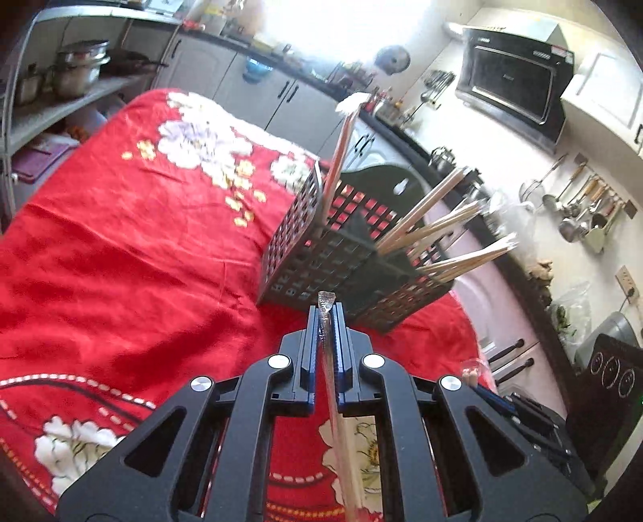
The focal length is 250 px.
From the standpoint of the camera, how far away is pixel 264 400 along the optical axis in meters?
0.060

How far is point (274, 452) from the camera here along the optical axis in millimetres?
135

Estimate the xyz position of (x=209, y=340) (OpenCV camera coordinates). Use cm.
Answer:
(-8.6, 6.5, 16.9)

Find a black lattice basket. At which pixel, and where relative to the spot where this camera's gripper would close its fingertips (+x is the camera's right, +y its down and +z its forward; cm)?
(322, 249), offset (0.1, -4.0, 5.9)

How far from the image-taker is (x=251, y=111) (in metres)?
1.311

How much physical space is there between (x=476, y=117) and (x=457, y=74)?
22.70 inches

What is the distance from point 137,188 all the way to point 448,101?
1995 millimetres

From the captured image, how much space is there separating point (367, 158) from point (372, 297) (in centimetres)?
107.9

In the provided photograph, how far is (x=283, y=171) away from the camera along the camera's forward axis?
409 mm

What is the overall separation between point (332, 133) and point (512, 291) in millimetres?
1453

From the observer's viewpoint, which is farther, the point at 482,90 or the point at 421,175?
the point at 482,90

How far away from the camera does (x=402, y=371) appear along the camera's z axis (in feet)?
0.238

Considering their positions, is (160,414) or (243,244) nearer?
(160,414)

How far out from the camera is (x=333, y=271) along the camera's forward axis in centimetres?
21.0

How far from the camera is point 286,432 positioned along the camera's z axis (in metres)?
0.151

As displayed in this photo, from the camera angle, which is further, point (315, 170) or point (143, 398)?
point (315, 170)

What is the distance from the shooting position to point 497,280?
0.524m

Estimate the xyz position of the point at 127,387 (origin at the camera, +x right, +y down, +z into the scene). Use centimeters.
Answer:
(-12.5, 8.6, 10.7)
